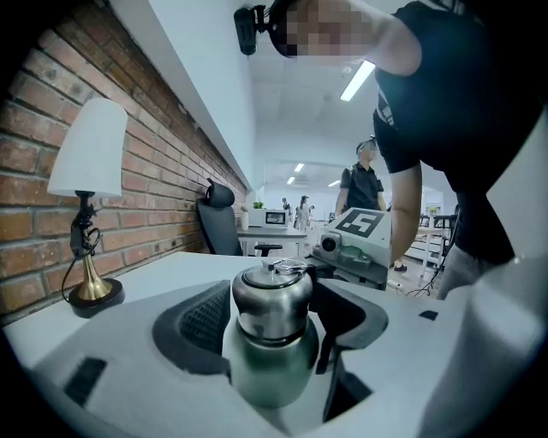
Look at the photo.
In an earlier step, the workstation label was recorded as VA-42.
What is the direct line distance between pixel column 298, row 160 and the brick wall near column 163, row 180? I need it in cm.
263.1 cm.
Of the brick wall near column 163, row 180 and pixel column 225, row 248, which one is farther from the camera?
Pixel column 225, row 248.
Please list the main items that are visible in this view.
A table lamp, a metal and green bottle, an office chair, a microwave, a desk and several people are visible.
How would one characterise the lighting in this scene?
Bright indoor lighting
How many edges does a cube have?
Twelve edges
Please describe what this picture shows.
A wide-angle view shows a green bottle with a metallic top between gripper jaws above a white desk, with a lamp beside a brick wall and people in a bright room.
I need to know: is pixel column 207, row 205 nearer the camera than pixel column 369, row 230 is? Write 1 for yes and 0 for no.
0
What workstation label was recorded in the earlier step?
VA-42
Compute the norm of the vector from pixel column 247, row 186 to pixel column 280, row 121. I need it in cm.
175.1 cm.
